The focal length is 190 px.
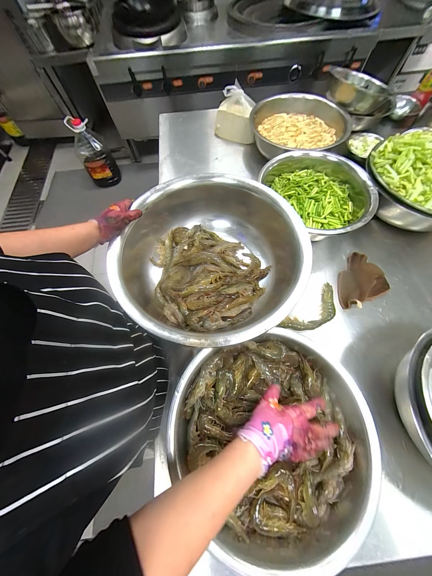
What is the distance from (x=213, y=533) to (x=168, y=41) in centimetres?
215.0

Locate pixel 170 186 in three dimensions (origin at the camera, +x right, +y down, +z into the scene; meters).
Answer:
(-0.133, -0.296, 0.556)

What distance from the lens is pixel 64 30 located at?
4.030 feet

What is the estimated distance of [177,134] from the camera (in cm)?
90.8

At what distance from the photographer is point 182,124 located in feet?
3.00

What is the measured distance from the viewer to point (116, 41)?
1.49 m

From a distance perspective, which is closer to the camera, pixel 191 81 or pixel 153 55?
pixel 153 55

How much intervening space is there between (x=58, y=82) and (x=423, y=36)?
8.397 feet

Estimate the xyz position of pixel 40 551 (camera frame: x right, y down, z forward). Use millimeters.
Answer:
(-111, 166, 120)

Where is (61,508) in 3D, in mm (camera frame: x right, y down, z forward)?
(-110, 156, 135)

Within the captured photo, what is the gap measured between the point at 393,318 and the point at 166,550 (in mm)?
674

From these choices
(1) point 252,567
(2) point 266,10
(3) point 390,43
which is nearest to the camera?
(1) point 252,567

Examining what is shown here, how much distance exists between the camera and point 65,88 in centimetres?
150.6

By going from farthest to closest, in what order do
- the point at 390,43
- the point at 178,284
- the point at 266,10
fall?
the point at 266,10 > the point at 390,43 > the point at 178,284

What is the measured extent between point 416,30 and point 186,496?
2.40m

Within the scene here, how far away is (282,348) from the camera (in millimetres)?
442

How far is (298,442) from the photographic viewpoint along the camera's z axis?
12.30 inches

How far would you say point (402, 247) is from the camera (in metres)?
0.64

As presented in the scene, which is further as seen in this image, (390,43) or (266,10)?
(266,10)

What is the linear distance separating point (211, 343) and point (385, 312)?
51.6cm

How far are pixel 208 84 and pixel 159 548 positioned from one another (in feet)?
6.87

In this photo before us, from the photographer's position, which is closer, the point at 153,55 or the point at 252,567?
the point at 252,567

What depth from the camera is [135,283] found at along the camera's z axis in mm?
549
